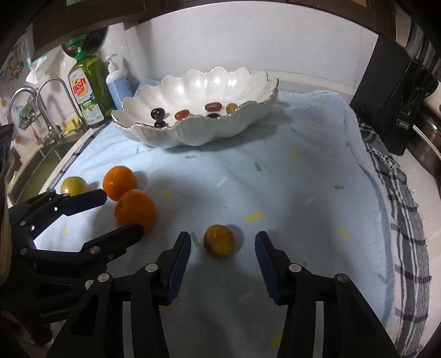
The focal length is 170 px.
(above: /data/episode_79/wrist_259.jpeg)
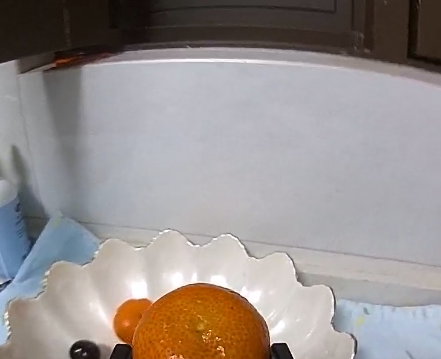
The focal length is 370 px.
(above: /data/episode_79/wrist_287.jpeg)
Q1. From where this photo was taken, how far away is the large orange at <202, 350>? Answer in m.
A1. 0.095m.

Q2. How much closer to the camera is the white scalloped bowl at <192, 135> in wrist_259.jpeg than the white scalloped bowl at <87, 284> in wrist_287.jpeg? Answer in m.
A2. 0.165m.

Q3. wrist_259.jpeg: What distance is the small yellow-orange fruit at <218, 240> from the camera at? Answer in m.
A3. 0.126m.

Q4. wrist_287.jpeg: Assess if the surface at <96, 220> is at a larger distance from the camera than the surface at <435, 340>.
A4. Yes.

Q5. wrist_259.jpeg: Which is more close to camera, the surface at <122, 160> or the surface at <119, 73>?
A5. The surface at <122, 160>.

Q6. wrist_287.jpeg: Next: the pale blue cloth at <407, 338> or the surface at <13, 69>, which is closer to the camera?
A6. The pale blue cloth at <407, 338>.

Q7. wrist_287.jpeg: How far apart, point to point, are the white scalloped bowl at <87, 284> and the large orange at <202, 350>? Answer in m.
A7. 0.284m.

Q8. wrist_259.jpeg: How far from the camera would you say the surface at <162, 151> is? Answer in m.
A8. 0.237m.

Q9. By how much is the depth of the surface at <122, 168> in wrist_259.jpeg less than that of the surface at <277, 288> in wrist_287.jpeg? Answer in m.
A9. 0.156m.

